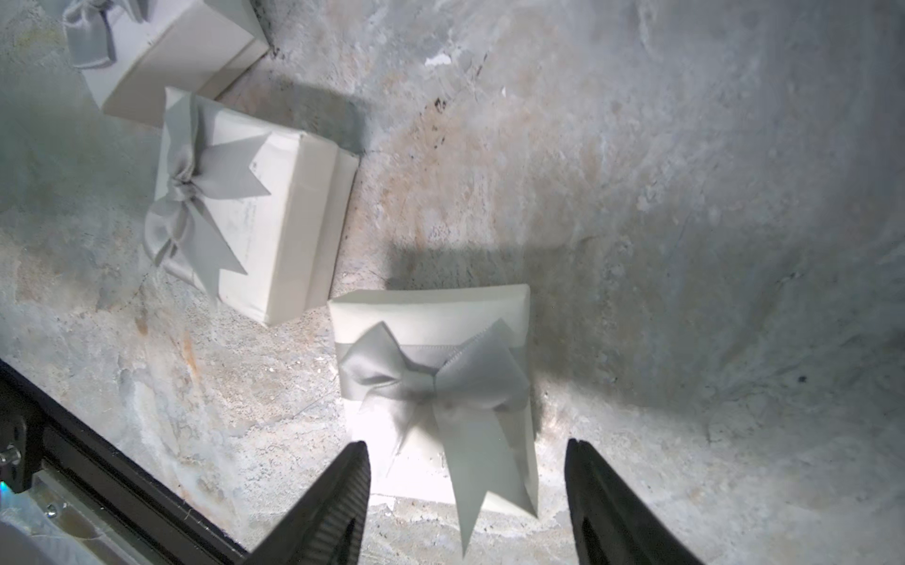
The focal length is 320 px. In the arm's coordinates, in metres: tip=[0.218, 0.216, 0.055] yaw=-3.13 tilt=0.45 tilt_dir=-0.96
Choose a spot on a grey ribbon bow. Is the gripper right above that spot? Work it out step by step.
Grey ribbon bow: pixel (186, 246)
Spot straight below the gripper: (465, 453)
Offset right in the image ≈ -0.120 m
Offset up in the image ≈ 0.059 m
Image right, in the arm's axes = (cos(yaw), sin(yaw)) = (cos(-3.13), sin(-3.13)) = (-1.000, -0.012)
Image up, in the arm's axes = (-sin(yaw), cos(yaw)) = (0.012, -1.000)
Move = offset right × image right + offset up × image up = -0.120 × (-1.000, -0.012) + 0.059 × (0.012, -1.000) = (0.121, -0.058) m
Target = tip + move = (0.218, 0.216) + (0.121, -0.058) = (0.339, 0.158) m
Distance to move = √(0.121² + (-0.058)²) = 0.134 m
Lined up (within 0.02 m)? 0.134 ≥ 0.02, so no
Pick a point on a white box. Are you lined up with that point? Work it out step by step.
White box: pixel (281, 230)
Spot straight below the gripper: (465, 453)
Offset right in the image ≈ -0.076 m
Offset up in the image ≈ 0.065 m
Image right, in the arm's axes = (cos(yaw), sin(yaw)) = (cos(-3.13), sin(-3.13)) = (-1.000, -0.012)
Image up, in the arm's axes = (-sin(yaw), cos(yaw)) = (0.012, -1.000)
Move = offset right × image right + offset up × image up = -0.076 × (-1.000, -0.012) + 0.065 × (0.012, -1.000) = (0.077, -0.064) m
Target = tip + move = (0.218, 0.216) + (0.077, -0.064) = (0.295, 0.152) m
Distance to move = √(0.077² + (-0.064)²) = 0.100 m
Lined up (within 0.02 m)? 0.100 ≥ 0.02, so no
